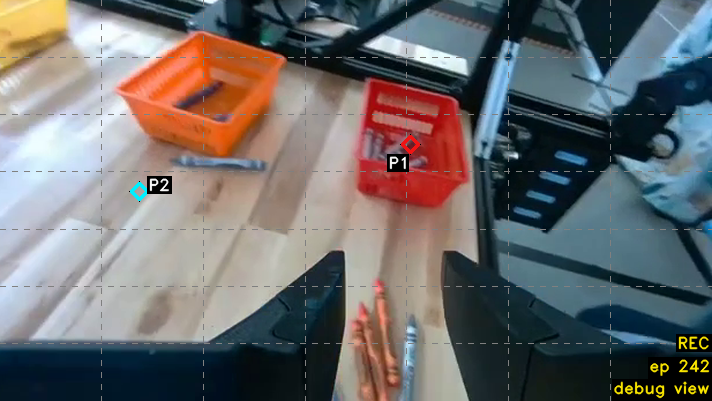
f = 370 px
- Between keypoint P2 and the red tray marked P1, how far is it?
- 29.7 cm
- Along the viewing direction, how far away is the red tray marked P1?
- 46.4 cm
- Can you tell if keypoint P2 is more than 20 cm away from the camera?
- Yes
